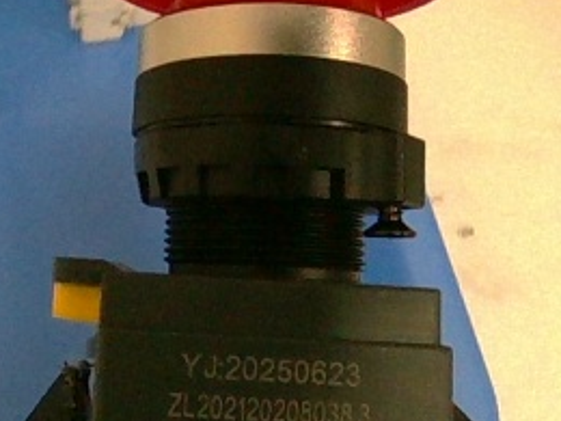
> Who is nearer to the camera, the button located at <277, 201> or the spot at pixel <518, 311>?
The button located at <277, 201> is closer to the camera.
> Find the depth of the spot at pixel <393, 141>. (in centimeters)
8.1 cm, roughly.
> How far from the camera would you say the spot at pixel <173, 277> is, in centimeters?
7.5 cm.
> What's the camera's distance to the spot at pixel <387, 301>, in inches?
3.0 in, roughly.
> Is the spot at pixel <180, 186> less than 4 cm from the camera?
No
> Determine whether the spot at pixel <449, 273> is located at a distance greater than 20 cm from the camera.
Yes
